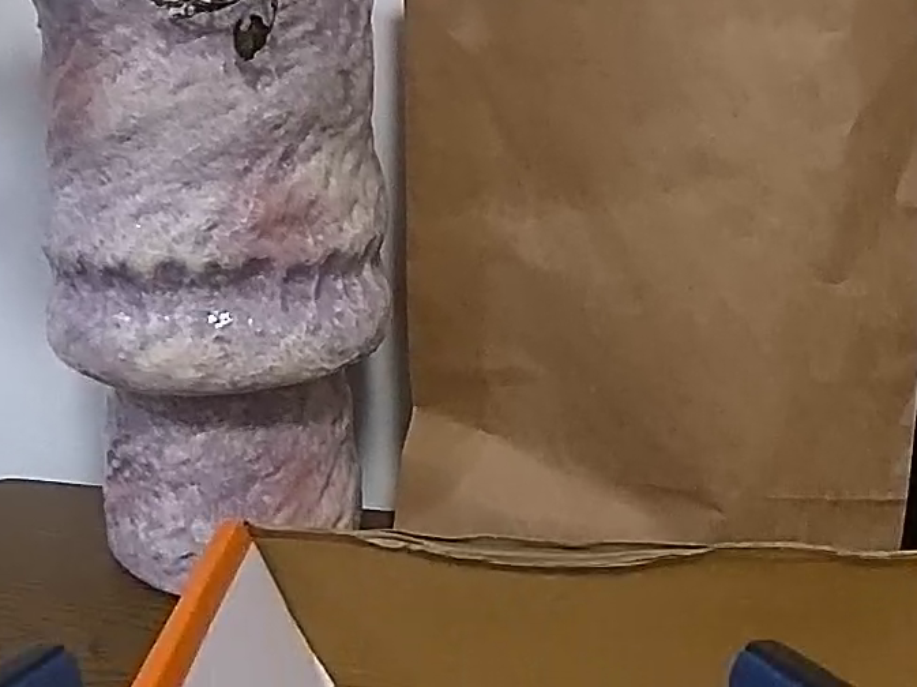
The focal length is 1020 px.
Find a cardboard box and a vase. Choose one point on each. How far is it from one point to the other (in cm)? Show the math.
Cardboard box: pixel (545, 680), depth: about 32.6 cm
Vase: pixel (220, 206), depth: about 32.5 cm
Offset across the image: about 18.9 cm
Depth offset = 32.6 - 32.5 = 0.1 cm
Distance = sqrt(offset across the image^2 + depth offset^2) = sqrt(18.9^2 + 0.1^2) = 18.9 cm
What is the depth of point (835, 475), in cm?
36.7
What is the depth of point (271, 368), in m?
0.35
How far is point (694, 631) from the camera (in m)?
0.31
